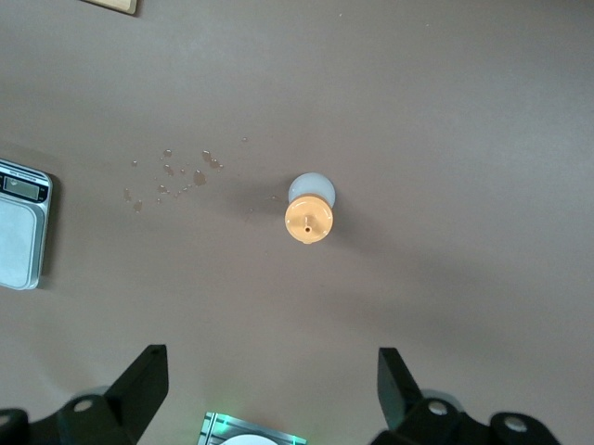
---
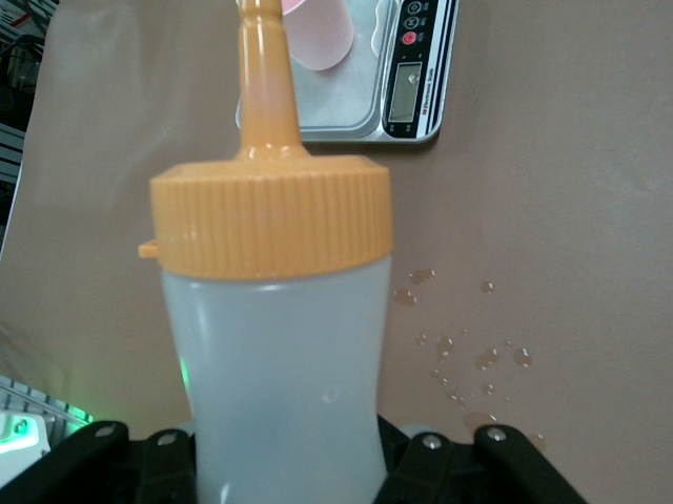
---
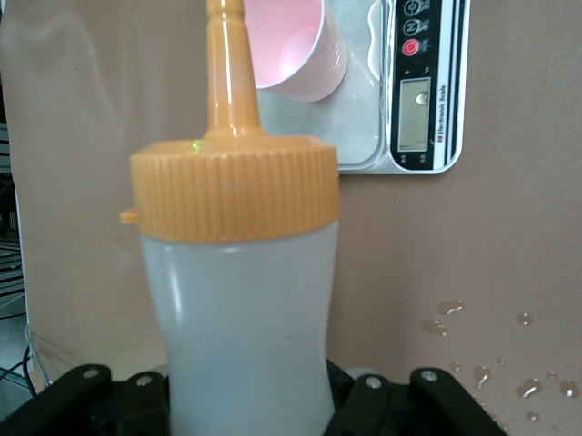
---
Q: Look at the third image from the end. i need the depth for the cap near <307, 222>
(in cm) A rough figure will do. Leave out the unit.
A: 39
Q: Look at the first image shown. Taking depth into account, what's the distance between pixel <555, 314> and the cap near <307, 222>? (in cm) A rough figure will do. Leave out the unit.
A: 47
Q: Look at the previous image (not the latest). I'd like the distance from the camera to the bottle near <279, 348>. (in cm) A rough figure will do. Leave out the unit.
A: 9
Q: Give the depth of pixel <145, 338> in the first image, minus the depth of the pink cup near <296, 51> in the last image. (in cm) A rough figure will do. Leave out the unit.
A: 34
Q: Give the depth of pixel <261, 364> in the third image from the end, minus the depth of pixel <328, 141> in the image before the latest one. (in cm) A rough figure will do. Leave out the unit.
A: 25
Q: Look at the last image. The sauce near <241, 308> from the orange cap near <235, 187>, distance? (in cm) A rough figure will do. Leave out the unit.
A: 3
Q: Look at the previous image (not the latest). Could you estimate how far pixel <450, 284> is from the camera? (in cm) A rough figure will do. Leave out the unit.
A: 33
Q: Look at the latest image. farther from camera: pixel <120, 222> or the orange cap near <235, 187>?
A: pixel <120, 222>
